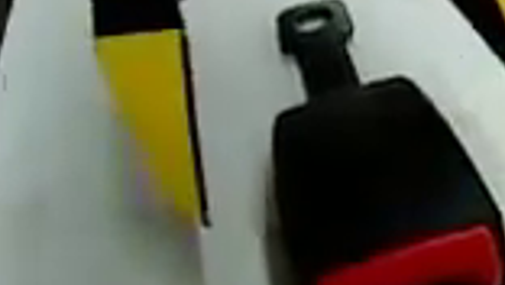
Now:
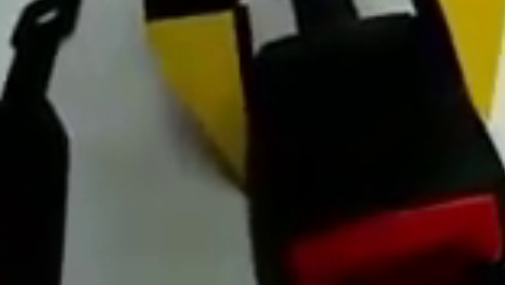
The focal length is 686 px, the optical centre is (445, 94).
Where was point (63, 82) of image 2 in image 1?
hidden
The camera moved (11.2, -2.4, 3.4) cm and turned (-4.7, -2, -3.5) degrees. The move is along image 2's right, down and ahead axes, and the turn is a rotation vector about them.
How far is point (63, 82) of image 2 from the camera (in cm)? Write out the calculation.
Match in image 1: hidden, so can't triangulate
Estimated depth ≈ 21.6 cm
